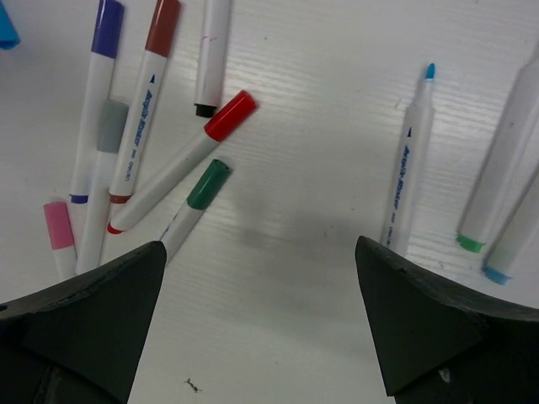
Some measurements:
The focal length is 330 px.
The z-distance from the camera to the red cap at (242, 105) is 18 cm.
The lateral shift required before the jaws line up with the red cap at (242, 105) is 1 cm to the left.
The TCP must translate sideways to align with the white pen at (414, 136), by 8 cm to the right.
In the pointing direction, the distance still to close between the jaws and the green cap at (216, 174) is 5 cm.
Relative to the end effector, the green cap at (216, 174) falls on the left.
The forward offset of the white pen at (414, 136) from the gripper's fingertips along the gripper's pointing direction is 5 cm.
